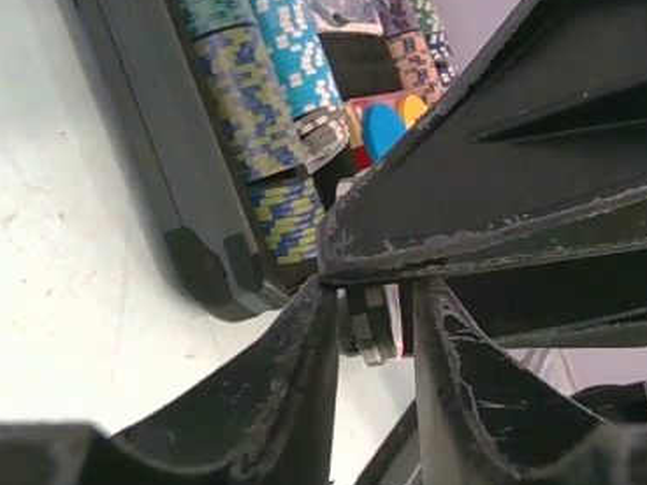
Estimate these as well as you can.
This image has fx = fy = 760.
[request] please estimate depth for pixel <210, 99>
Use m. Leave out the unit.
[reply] 0.331
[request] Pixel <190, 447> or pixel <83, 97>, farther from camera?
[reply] pixel <83, 97>
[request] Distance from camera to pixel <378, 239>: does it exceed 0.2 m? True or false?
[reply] False
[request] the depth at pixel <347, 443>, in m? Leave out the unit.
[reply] 0.435
